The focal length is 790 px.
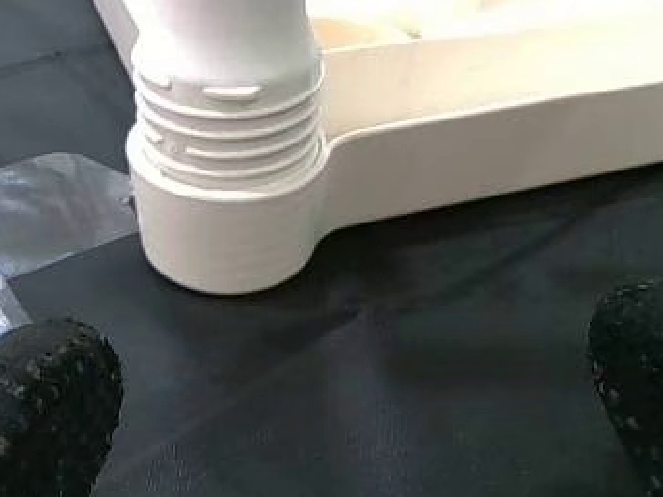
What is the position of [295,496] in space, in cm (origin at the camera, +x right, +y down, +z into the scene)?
(-0.7, 5.2, 16.1)

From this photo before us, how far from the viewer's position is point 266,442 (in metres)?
0.171

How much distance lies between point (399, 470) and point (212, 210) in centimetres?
7.3

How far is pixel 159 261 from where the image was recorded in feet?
0.674

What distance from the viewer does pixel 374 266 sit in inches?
8.62

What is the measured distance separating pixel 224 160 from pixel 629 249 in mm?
126

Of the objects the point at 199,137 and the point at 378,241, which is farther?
the point at 378,241

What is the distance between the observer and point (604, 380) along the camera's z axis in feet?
0.323

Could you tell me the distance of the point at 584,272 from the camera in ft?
0.735

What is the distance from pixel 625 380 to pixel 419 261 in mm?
131

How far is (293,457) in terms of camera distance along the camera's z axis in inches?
6.63

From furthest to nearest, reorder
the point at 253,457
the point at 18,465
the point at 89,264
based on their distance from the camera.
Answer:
the point at 89,264
the point at 253,457
the point at 18,465

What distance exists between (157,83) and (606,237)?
14.1 centimetres

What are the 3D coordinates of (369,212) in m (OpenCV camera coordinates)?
(0.011, -0.010, 0.226)

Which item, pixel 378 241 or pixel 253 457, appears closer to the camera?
pixel 253 457

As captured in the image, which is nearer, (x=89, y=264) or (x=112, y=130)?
(x=89, y=264)

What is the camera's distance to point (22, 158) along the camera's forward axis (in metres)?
0.252

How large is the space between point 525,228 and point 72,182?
140 millimetres

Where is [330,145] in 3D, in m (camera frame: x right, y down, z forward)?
(0.000, -0.026, 0.202)

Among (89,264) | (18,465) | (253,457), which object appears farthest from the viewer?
(89,264)

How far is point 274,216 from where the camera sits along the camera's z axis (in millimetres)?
191

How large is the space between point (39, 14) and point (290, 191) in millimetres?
208

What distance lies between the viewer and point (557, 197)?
0.830ft
